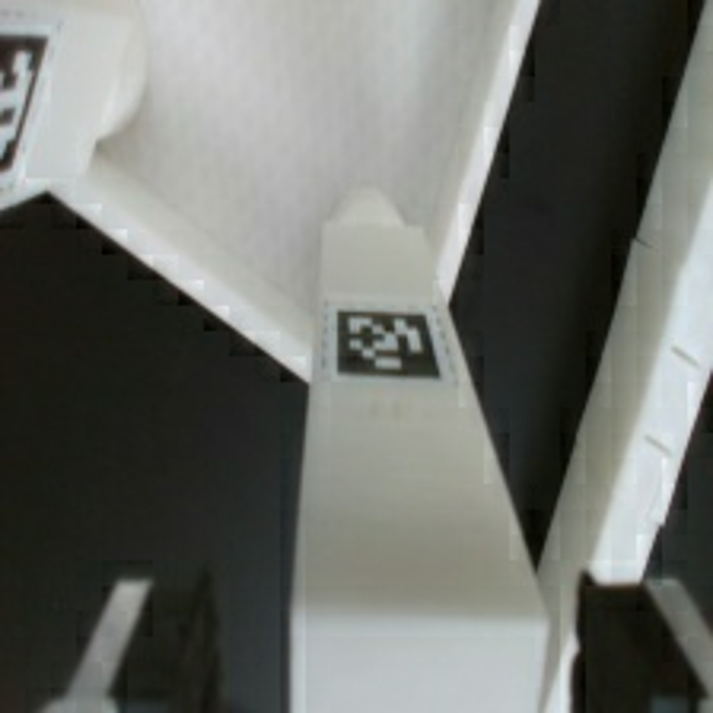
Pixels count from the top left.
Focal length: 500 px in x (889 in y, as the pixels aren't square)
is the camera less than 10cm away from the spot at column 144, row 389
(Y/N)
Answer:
N.
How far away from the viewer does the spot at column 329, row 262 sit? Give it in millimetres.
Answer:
~134mm.
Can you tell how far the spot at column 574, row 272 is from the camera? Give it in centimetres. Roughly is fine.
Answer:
~20cm.
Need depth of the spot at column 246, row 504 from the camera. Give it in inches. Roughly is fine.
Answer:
~8in.
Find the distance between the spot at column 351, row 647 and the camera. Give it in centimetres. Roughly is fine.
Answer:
~6cm.
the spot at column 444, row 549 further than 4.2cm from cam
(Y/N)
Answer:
Y.
